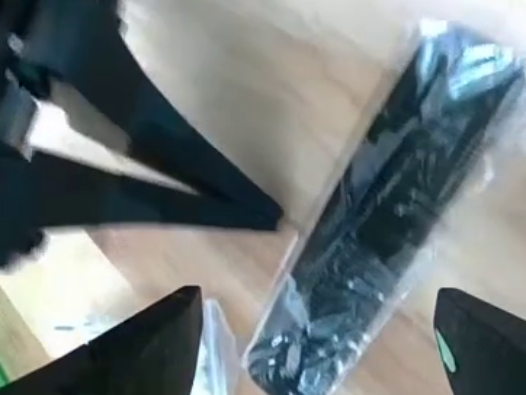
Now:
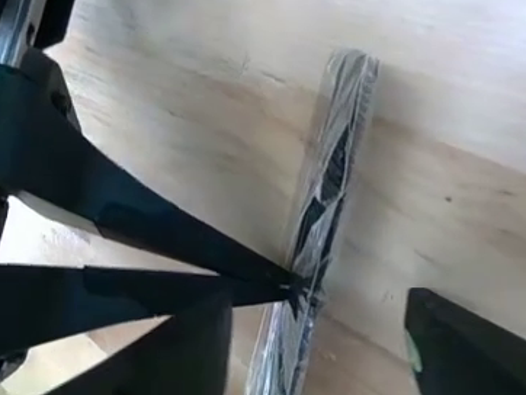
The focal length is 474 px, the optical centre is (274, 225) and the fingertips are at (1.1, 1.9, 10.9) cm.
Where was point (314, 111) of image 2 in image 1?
[376, 79]
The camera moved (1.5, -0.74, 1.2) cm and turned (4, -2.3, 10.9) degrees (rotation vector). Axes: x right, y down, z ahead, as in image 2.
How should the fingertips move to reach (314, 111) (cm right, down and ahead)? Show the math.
In image 1: (376, 79)
Lens distortion: small
With the camera's turn undone = (376, 79) rotated by (-4, 2.3, -10.9) degrees = (368, 95)
Shift in x = 368 − 314 = 54 px
Pixels from centre = 368 − 274 = 94 px
Depth = (focal length × move right − pixels from centre × move ahead) / shift = (474 × 1.5 − 94 × 1.2) / 54 = (711 − 112.8) / 54 = 598.2 / 54 = 11.1 cm
Right of the camera = (x − centre x) × depth / focal length = (314 − 274) × 11.1 / 474 = 0.9 cm
Down from the camera = (y − centre y) × depth / focal length = (111 − 225) × 11.1 / 474 = -2.7 cm
From the fingertips = (right, down, depth) − fingertips = (0.9, -2.7, 11.1) − (1.1, 1.9, 10.9) = (-0.2, -4.6, 0.2) cm
Would closing now pinch that exact spot? no
